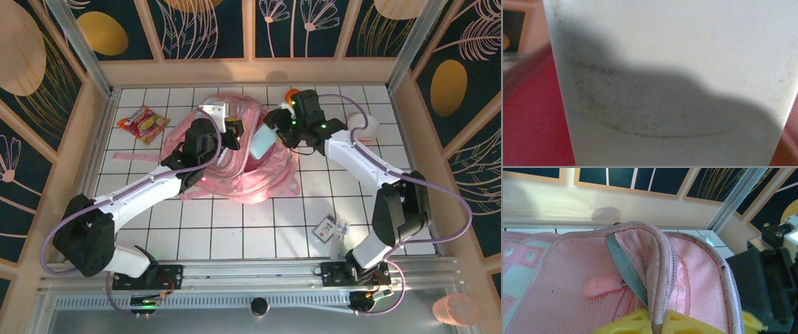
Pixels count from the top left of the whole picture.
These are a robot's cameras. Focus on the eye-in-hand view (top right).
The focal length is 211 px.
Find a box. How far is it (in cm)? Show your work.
Pixel: (673, 73)
Edge pixels: (561, 94), (795, 94)
Apparent size = 795 − 561 = 234 px
True size ≈ 6.2 cm
Depth = focal length × true size / apparent size = 211 × 6.2 / 234 = 5.6 cm
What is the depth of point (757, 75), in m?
0.052
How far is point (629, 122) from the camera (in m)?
0.060
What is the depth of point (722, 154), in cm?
6.3
